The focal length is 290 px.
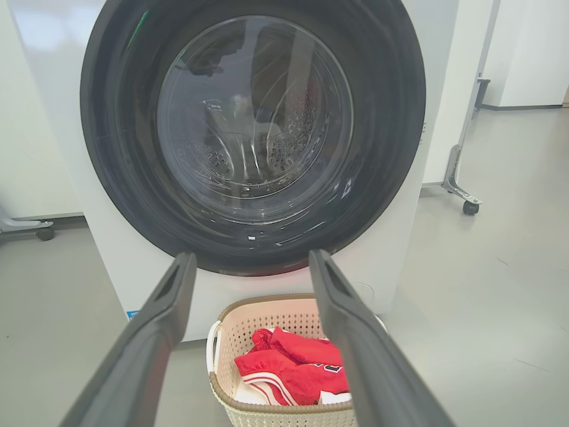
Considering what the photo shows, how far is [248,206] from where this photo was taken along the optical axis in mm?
502

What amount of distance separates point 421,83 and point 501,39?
314.7 centimetres

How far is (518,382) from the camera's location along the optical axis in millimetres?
568

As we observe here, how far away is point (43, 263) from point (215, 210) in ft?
2.598

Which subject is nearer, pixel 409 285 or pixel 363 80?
pixel 363 80

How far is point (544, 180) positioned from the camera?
144.9 centimetres

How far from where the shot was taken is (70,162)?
15.18 inches

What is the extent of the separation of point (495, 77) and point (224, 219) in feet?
11.016

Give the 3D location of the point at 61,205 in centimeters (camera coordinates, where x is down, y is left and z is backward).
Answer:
(-2.8, 81.7, -96.9)

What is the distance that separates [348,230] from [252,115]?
235 mm

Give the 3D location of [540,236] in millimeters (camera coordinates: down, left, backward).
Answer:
(75, -826, -1019)

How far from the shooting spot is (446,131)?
1.136 metres

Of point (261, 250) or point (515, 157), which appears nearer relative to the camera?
point (261, 250)

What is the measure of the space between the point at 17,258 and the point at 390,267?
114.7cm

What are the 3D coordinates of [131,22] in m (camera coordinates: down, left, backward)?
(-0.226, 0.179, -0.313)

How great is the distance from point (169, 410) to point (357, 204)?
480 mm

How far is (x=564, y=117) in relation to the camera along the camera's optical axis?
2.718 m

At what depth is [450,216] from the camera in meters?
1.151

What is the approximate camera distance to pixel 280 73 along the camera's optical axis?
16.04 inches

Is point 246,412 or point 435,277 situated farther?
point 435,277

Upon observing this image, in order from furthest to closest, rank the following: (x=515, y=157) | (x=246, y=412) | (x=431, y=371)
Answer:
(x=515, y=157) → (x=431, y=371) → (x=246, y=412)

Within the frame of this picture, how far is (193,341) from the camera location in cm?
62.1

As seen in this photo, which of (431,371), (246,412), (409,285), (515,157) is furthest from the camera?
(515,157)
